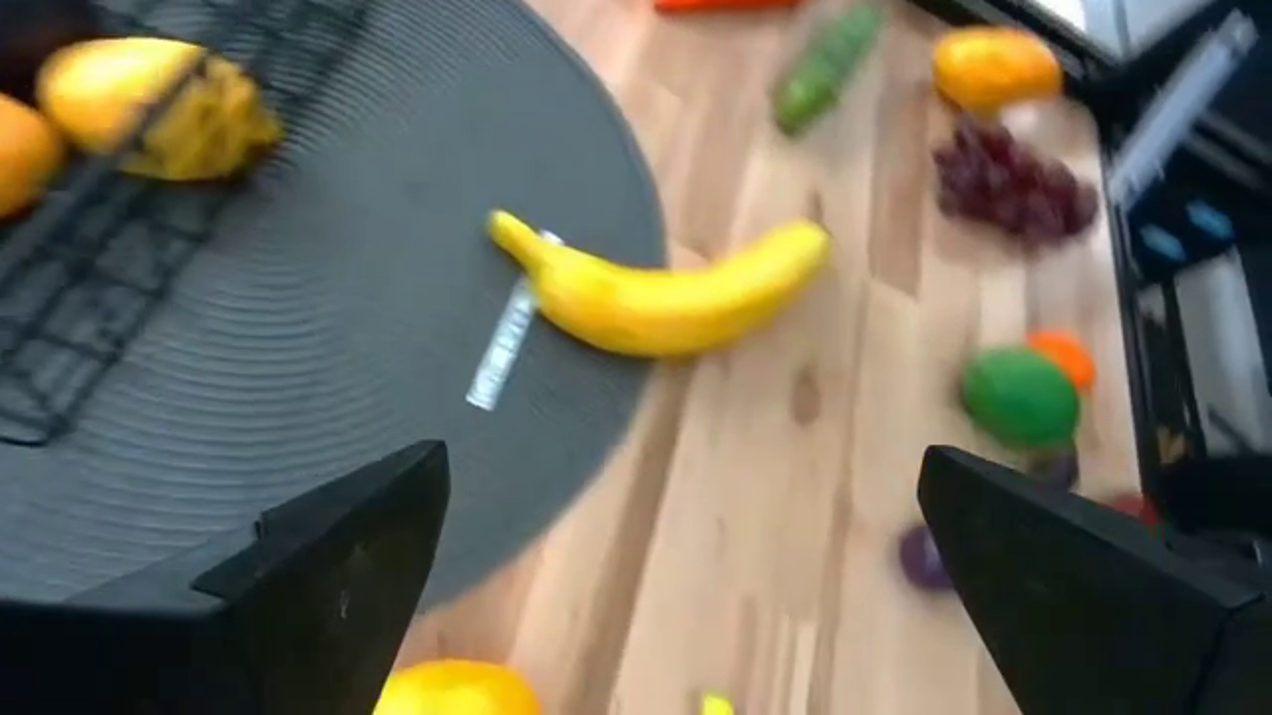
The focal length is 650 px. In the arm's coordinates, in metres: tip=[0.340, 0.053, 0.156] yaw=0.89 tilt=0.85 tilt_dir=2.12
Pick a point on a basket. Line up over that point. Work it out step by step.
Basket: pixel (100, 251)
Going straight down, the gripper lands at: (517, 586)
Error right in the picture ≈ -0.170 m
Error up in the picture ≈ 0.115 m
Picture right, in the arm's axes = (cos(yaw), sin(yaw)) = (cos(0.89), sin(0.89)) = (0.629, 0.777)
Picture up, in the arm's axes = (-sin(yaw), cos(yaw)) = (-0.777, 0.629)
Move = error right × picture right + error up × picture up = -0.170 × (0.629, 0.777) + 0.115 × (-0.777, 0.629) = (-0.196, -0.060) m
New position = tip + move = (0.340, 0.053) + (-0.196, -0.060) = (0.144, -0.007) m
Length of the move = √((-0.196)² + (-0.060)²) = 0.205 m
Already lined up (within 0.02 m)? 0.205 ≥ 0.02, so no
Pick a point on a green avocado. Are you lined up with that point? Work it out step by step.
Green avocado: pixel (1022, 404)
Going straight down, the gripper lands at: (517, 586)
Error right in the picture ≈ 0.263 m
Error up in the picture ≈ 0.100 m
Picture right, in the arm's axes = (cos(yaw), sin(yaw)) = (cos(0.89), sin(0.89)) = (0.629, 0.777)
Picture up, in the arm's axes = (-sin(yaw), cos(yaw)) = (-0.777, 0.629)
Move = error right × picture right + error up × picture up = 0.263 × (0.629, 0.777) + 0.100 × (-0.777, 0.629) = (0.088, 0.267) m
New position = tip + move = (0.340, 0.053) + (0.088, 0.267) = (0.428, 0.320) m
Length of the move = √(0.088² + 0.267²) = 0.281 m
Lined up (within 0.02 m)? 0.281 ≥ 0.02, so no
